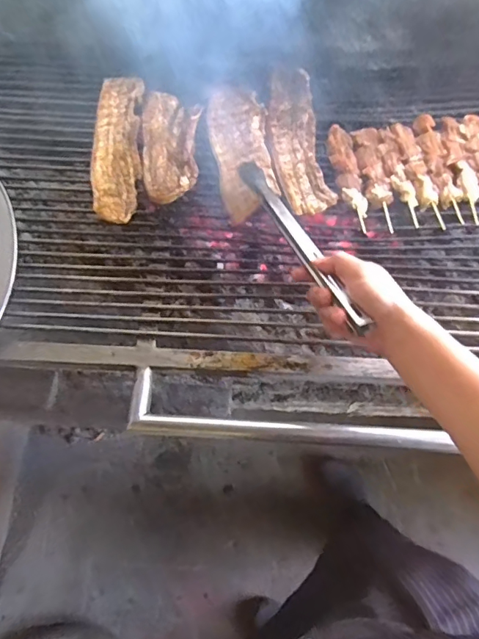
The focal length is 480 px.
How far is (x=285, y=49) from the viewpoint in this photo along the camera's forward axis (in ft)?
2.513

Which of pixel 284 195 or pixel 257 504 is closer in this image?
pixel 284 195

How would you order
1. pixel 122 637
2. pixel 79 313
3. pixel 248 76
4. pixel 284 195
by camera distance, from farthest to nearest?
pixel 122 637
pixel 248 76
pixel 284 195
pixel 79 313

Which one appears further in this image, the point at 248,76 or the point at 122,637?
the point at 122,637

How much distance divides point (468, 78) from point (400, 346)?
0.597 metres

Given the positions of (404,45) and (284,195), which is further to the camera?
(404,45)

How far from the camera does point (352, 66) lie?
810 millimetres

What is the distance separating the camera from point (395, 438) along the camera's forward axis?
1.822 ft

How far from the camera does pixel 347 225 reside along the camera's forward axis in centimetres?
75.2

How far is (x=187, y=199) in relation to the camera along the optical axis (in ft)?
2.323

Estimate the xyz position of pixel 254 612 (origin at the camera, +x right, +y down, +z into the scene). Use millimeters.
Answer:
(38, 760, 1238)

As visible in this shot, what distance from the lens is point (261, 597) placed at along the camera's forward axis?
1257mm

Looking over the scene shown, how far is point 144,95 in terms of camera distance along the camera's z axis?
794 mm

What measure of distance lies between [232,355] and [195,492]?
0.912 m

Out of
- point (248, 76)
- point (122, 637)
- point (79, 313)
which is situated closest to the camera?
point (79, 313)

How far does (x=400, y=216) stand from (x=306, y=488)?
3.037 ft

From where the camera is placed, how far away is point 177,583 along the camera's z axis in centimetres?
131.5

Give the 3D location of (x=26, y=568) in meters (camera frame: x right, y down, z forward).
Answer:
(-0.595, 0.695, 1.334)

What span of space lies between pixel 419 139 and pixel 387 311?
38.5 centimetres

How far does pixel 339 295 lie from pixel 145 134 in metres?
0.435

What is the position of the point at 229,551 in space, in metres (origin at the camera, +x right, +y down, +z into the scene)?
(-0.027, 0.646, 1.336)

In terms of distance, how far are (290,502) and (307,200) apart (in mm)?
962

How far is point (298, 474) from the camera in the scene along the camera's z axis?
1379 mm
